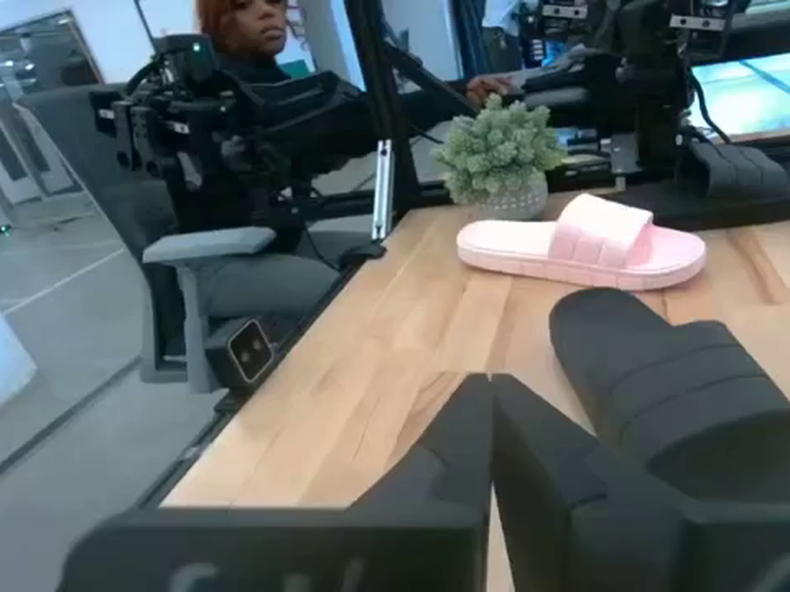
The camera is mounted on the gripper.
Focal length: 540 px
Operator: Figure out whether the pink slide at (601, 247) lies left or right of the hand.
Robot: Right
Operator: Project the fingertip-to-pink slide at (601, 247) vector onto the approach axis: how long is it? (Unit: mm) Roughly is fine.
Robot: 369 mm
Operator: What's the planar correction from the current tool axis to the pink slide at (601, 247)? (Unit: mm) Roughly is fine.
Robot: Right: 129 mm, down: 70 mm
